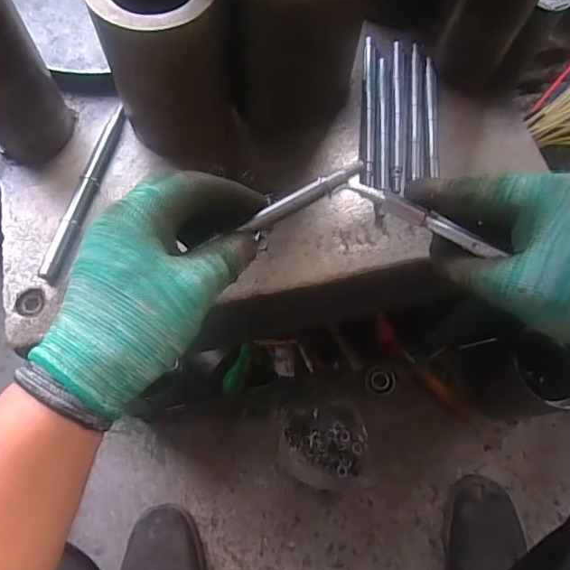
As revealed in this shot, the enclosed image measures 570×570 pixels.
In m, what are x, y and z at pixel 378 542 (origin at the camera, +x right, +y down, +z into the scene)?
(0.132, 0.365, 0.736)

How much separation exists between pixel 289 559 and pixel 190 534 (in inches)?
5.65

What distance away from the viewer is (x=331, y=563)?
725mm

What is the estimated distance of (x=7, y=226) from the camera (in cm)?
39.7

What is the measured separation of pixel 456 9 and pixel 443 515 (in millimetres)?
666

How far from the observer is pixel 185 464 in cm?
75.9

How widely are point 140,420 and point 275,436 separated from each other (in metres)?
0.204

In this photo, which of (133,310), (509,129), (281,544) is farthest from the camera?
(281,544)

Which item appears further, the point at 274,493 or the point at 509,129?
the point at 274,493

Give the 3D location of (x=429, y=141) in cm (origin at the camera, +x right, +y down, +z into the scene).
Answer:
(12.6, -12.6, 43.6)

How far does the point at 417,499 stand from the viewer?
758mm

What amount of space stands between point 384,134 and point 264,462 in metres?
0.525

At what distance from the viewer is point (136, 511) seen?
28.87 inches

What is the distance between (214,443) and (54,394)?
0.558 meters

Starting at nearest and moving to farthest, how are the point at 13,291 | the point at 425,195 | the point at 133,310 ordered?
the point at 133,310, the point at 425,195, the point at 13,291

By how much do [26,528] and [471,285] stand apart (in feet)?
0.849

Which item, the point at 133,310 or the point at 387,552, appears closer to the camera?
the point at 133,310

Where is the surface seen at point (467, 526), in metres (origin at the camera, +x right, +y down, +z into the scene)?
(0.244, 0.321, 0.691)

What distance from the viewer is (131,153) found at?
429mm

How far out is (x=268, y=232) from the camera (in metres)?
0.404

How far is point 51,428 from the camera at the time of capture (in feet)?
0.793

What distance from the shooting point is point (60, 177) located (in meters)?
0.419
